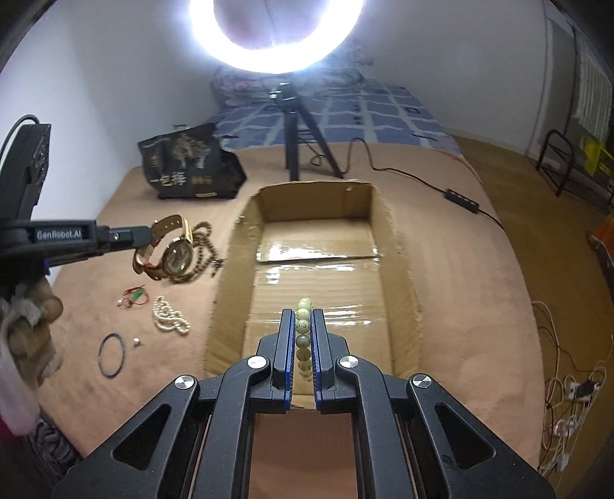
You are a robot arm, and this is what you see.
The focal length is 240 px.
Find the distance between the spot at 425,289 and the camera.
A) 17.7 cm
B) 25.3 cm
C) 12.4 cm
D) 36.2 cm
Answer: B) 25.3 cm
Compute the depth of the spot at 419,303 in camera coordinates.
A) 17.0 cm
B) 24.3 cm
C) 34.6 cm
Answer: B) 24.3 cm
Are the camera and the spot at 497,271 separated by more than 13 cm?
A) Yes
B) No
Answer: A) Yes
